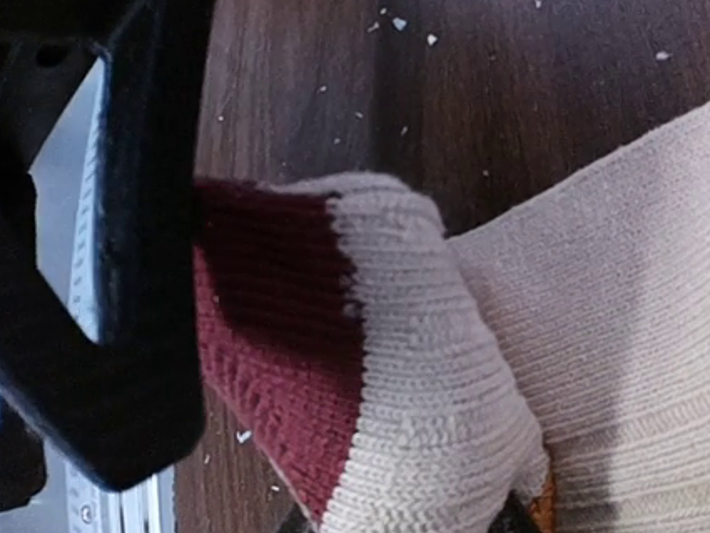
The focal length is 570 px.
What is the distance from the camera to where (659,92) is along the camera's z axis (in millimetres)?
90

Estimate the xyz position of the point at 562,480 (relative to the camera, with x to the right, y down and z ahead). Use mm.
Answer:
(33, 36, 85)

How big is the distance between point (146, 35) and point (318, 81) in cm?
10.7

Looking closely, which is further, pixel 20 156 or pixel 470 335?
pixel 20 156

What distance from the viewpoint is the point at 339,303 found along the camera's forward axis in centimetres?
7.4

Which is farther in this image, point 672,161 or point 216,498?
point 216,498

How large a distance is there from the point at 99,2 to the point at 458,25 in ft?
0.298

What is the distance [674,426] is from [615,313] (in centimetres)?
2.1

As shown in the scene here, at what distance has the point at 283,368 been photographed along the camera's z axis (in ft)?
0.245

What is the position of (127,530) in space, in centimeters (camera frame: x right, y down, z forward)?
(-10.6, 12.3, 23.1)

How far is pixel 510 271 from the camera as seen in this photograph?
10.2 cm

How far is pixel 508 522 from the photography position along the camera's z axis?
0.079 m

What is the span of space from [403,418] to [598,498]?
3.8 centimetres

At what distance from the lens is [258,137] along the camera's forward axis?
0.190 meters

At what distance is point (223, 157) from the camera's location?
0.206m

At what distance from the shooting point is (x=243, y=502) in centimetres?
16.9

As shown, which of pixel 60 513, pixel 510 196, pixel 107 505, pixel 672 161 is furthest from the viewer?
pixel 60 513

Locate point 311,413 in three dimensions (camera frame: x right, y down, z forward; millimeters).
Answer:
(-6, 19, 74)

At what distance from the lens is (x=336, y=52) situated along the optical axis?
0.538 ft

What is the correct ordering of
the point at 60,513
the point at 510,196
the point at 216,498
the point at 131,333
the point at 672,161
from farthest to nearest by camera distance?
the point at 60,513, the point at 216,498, the point at 510,196, the point at 672,161, the point at 131,333

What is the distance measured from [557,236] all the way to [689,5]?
0.171 feet

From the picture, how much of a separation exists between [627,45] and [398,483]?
89 mm

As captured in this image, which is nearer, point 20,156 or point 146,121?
point 146,121
